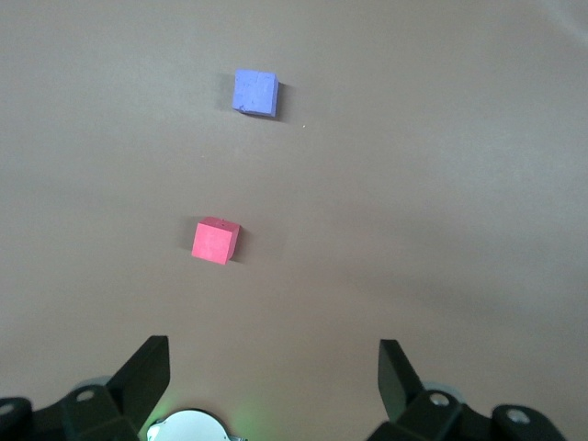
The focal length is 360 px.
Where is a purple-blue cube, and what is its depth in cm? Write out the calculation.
Pixel: (255, 87)
Endpoints: (234, 90), (276, 95)
Size in pixels = √((276 - 234)² + (95 - 90)²) = 42 px
Physical size ≈ 6.5 cm
Distance = focal length × physical size / size in pixels = 360 × 6.5 / 42 = 55.7 cm
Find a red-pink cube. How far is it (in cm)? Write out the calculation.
Pixel: (215, 239)
Endpoints: (210, 260), (220, 219)
Size in pixels = √((220 - 210)² + (260 - 219)²) = 42 px
Physical size ≈ 7.4 cm
Distance = focal length × physical size / size in pixels = 360 × 7.4 / 42 = 63.4 cm
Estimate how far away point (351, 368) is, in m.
0.689
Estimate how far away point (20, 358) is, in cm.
71.8
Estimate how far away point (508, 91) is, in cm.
58.0
